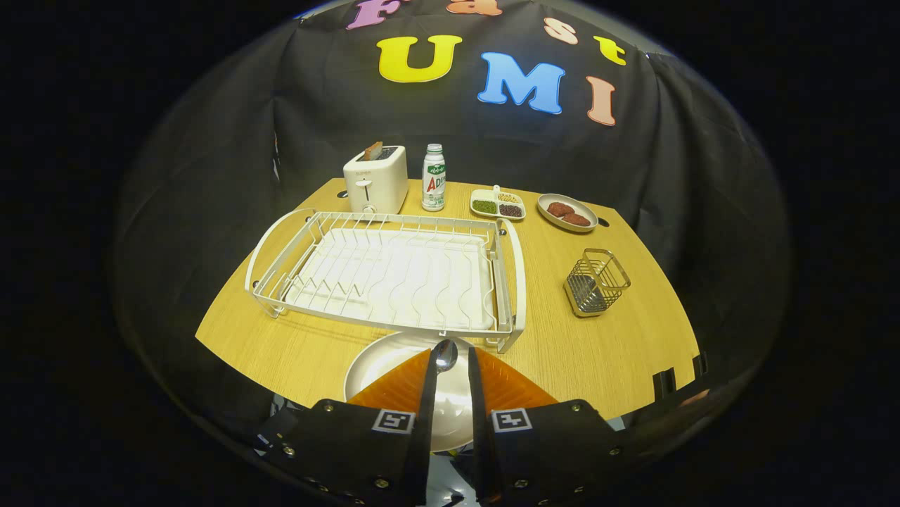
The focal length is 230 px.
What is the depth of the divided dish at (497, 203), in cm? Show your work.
True size ≈ 16.1 cm
Edge pixels: (469, 198), (523, 205)
Size in pixels = √((523 - 469)² + (205 - 198)²) = 54 px
Distance = focal length · true size / size in pixels = 230 · 16.1 / 54 = 68.6 cm
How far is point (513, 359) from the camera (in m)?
0.294
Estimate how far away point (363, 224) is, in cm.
51.8
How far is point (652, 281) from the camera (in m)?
0.441
